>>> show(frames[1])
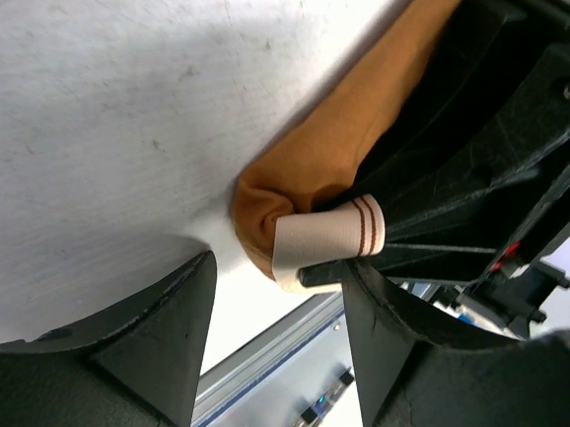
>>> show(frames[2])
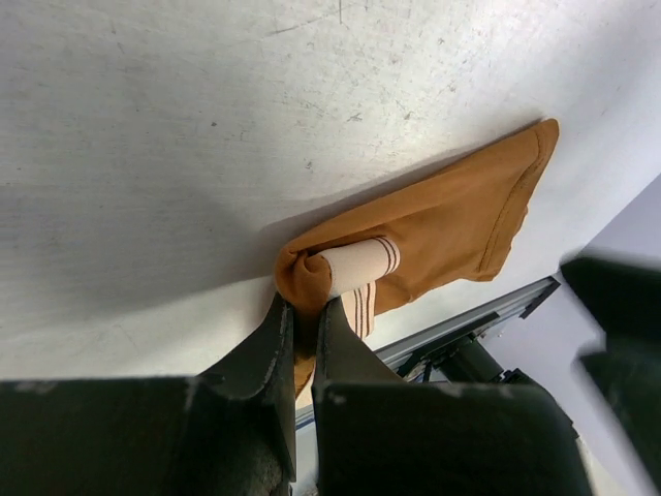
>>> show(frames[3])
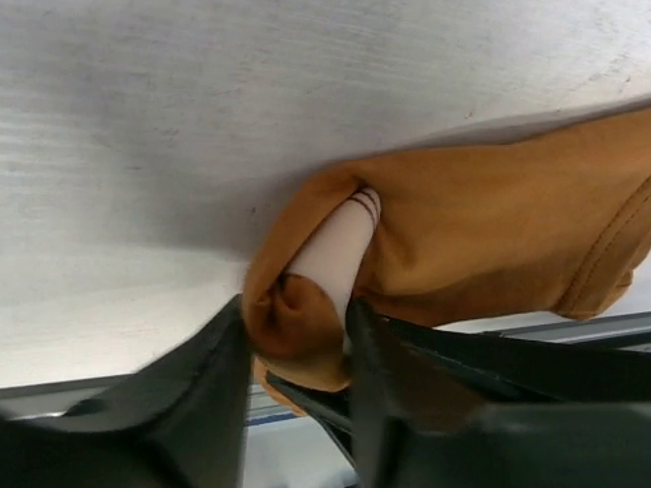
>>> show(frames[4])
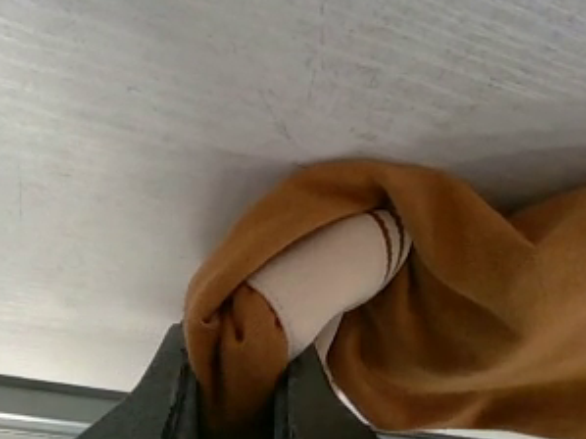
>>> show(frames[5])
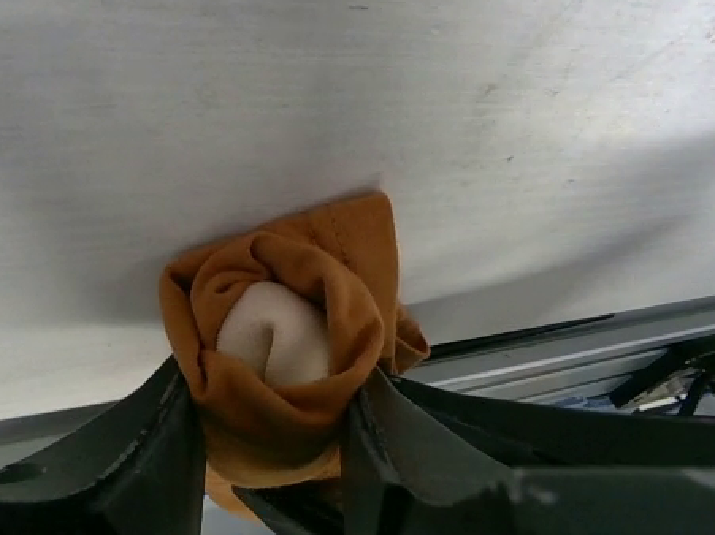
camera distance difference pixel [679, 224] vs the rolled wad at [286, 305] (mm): 84
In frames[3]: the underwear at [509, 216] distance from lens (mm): 157
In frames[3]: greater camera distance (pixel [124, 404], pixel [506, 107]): pixel [506, 107]
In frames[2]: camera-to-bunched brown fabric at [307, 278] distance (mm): 131
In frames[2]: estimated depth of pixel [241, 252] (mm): 137
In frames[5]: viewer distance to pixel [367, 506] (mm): 96
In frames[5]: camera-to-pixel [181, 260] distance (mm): 124
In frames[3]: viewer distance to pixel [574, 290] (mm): 197
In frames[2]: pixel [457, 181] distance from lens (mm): 171
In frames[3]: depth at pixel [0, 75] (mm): 86
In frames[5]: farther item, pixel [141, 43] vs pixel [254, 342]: pixel [254, 342]
